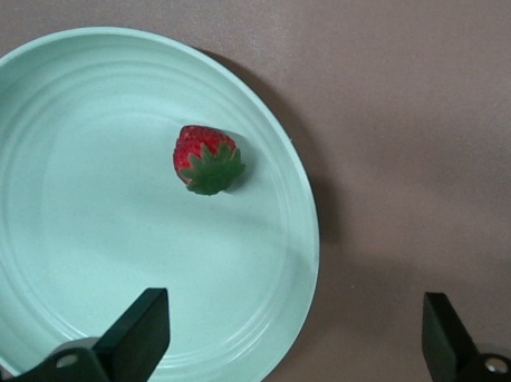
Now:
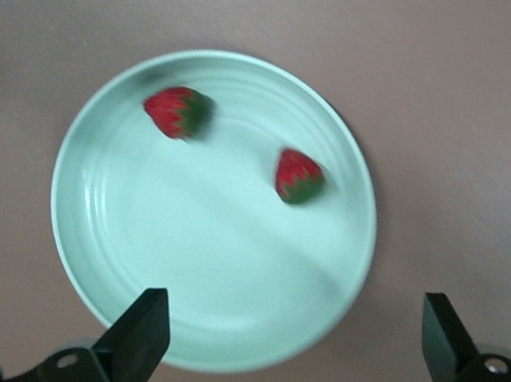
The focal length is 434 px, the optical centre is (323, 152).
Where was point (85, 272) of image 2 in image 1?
[11, 333]
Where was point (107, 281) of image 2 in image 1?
[42, 336]
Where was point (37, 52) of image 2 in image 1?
out of view
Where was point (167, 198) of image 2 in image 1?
[81, 224]
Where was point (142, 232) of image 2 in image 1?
[67, 270]
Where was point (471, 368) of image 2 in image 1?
on the gripper
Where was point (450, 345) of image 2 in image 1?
on the gripper
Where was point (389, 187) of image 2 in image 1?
[329, 138]
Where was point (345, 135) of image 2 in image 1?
[238, 85]
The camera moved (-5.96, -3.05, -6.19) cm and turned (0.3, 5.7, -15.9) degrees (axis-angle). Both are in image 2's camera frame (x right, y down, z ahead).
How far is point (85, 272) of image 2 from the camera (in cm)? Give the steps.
Match in image 1: (11, 333)
Lens distortion: small
With the camera's turn undone = (11, 333) rotated by (-0.3, -5.7, 15.9) degrees = (-103, 245)
Disparity in x = -103 - 85 = -188 px
Pixels from centre = -103 - 323 = -426 px
Depth = (focal length · move right - pixels from centre · move ahead) / disparity = (434 · (-5.96) - (-426) · (-6.19)) / (-188) = (-2586.64 - 2636.94) / (-188) = -5223.58 / (-188) = 27.8 cm
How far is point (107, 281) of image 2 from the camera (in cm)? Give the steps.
Match in image 1: (42, 336)
Lens distortion: small
With the camera's turn undone = (42, 336) rotated by (-0.3, -5.7, 15.9) degrees = (-69, 256)
Disparity in x = -69 - 107 = -176 px
Pixels from centre = -69 - 323 = -392 px
Depth = (focal length · move right - pixels from centre · move ahead) / disparity = (434 · (-5.96) - (-392) · (-6.19)) / (-176) = (-2586.64 - 2426.48) / (-176) = -5013.12 / (-176) = 28.5 cm
